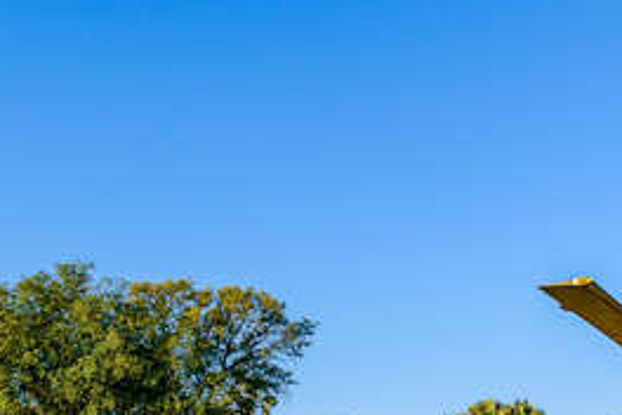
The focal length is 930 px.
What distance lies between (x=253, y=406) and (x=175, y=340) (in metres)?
5.52

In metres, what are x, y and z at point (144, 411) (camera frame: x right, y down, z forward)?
(-5.49, 6.83, 31.38)

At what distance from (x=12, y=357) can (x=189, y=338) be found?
698 centimetres

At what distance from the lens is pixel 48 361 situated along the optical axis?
29.9 meters

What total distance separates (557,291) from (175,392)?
26.4m

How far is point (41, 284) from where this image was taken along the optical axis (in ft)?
105

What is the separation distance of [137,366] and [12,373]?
146 inches

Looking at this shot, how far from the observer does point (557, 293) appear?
26.6 feet

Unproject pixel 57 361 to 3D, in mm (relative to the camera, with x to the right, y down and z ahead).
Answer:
(-7846, 4895, 29971)

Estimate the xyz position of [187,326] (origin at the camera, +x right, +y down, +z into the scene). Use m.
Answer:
(-4.82, 4.75, 37.31)

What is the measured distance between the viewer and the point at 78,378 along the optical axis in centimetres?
2922

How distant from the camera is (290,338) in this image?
4138cm

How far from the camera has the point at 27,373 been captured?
2981 centimetres

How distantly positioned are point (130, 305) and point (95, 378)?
4752 millimetres

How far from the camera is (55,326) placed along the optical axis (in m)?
30.8

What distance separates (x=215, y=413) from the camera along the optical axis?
35.1m

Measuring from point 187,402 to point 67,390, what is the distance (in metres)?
6.23

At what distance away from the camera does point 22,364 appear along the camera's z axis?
96.7ft
